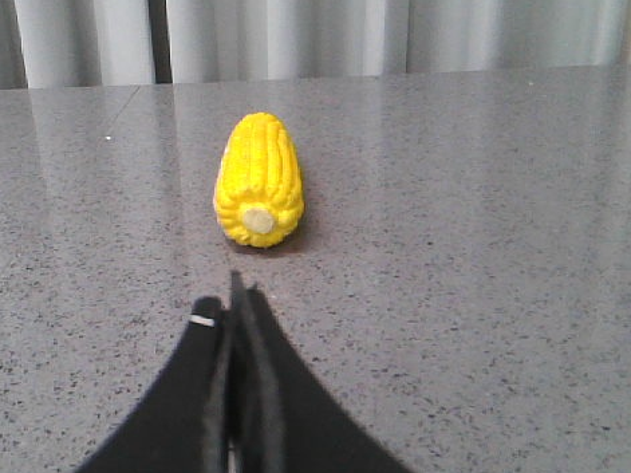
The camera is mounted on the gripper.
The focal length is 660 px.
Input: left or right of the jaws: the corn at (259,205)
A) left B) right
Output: B)
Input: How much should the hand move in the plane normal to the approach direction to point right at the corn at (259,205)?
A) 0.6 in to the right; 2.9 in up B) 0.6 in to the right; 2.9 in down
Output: B)
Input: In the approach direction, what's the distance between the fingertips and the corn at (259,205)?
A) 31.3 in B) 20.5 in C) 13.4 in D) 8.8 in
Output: D)
